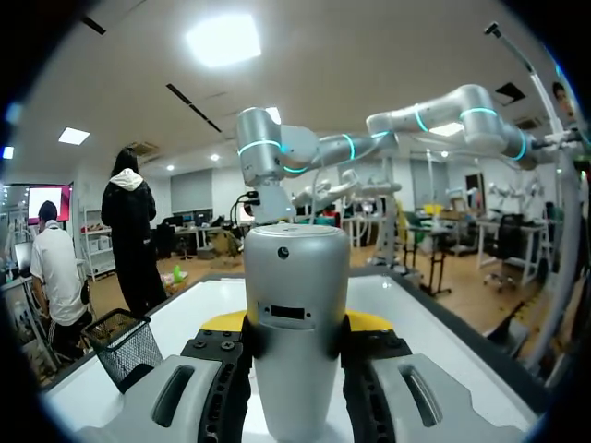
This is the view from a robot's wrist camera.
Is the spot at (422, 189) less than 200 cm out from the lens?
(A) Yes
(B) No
(B) No
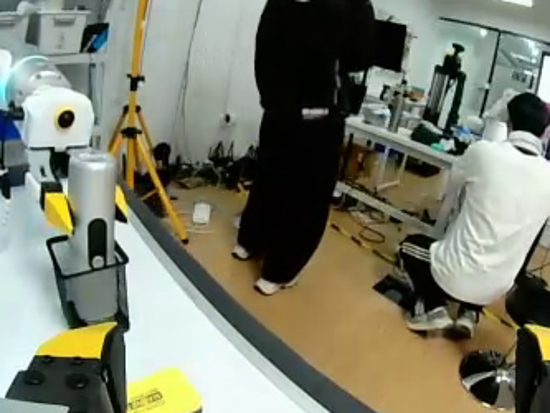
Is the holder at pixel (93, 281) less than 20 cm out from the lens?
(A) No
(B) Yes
(A) No
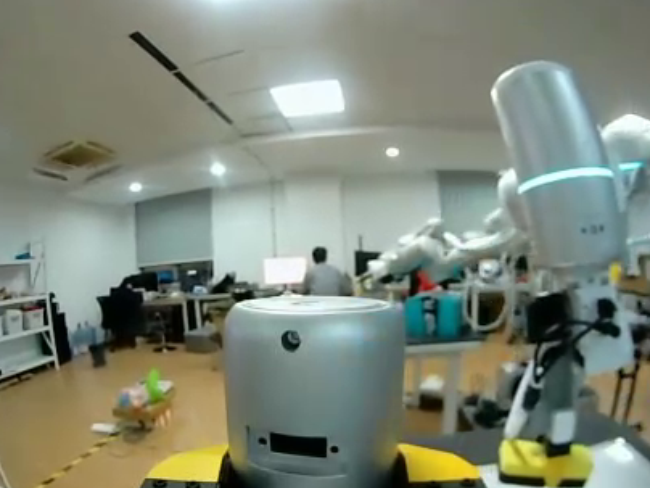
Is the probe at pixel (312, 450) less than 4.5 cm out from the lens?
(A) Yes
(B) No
(B) No
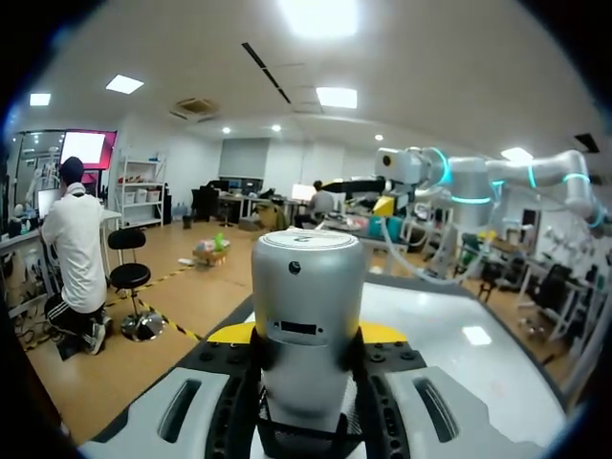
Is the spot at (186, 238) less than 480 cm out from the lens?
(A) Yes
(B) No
(A) Yes
